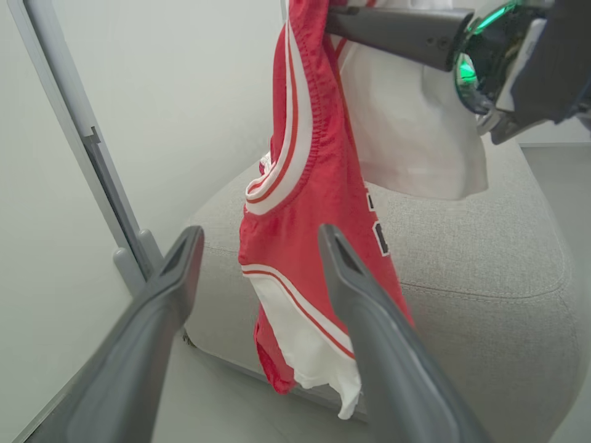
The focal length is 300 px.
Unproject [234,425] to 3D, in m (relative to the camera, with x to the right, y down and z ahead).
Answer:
(-0.109, 0.369, 0.538)

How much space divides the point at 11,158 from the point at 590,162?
1.84 m

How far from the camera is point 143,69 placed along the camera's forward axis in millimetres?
663

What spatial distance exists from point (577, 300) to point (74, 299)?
0.76 m

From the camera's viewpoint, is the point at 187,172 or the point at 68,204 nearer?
the point at 68,204

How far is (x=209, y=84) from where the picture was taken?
35.17 inches

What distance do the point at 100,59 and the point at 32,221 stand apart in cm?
34.8

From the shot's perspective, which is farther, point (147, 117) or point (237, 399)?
point (147, 117)

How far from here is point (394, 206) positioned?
40.9cm

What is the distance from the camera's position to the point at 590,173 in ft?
3.88

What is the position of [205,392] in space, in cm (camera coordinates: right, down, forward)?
(-18.2, 34.6, 59.7)

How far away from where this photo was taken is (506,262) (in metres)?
0.32

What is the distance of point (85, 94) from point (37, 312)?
422mm

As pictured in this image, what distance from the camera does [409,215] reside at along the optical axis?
1.280ft

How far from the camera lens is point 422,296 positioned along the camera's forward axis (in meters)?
0.32

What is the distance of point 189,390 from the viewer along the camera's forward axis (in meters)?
0.60

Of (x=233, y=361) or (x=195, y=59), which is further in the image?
(x=195, y=59)

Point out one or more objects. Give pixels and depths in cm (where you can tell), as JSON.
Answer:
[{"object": "clothing", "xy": [306, 203]}, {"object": "seat", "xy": [491, 258], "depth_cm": 32.5}]
